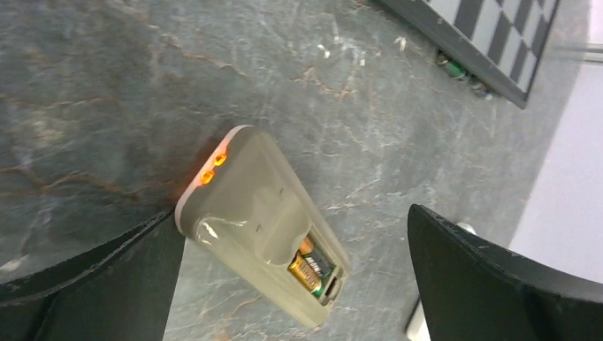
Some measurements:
Let me know whether the spot at [234, 306] is farther from the camera than 400 mm.
[A] No
[B] Yes
Answer:
A
Note to self: check how much farther the spot at [515, 68] is from the camera than the spot at [510, 327].
[A] 425 mm
[B] 264 mm
[C] 683 mm
Answer:
B
Depth-wise, how much farther is the spot at [405, 31] than the spot at [488, 310]?
[A] 644 mm
[B] 1373 mm
[C] 302 mm
[D] 142 mm
Answer:
D
how far away is the spot at [506, 282] from the camera in this shot
[A] 83 mm
[B] 18 mm
[C] 8 mm
[D] 38 mm
Answer:
A
Find the depth of the spot at [178, 88].
[A] 137 mm
[B] 90 mm
[C] 208 mm
[D] 318 mm
Answer:
A
Between the spot at [515, 68] and the spot at [506, 282], what's the distance?
[A] 326 mm
[B] 150 mm
[C] 706 mm
[D] 1532 mm
Answer:
A
Work out how far the spot at [234, 306] is from the spot at [405, 31].
[A] 1326 mm
[B] 690 mm
[C] 187 mm
[D] 359 mm
Answer:
C
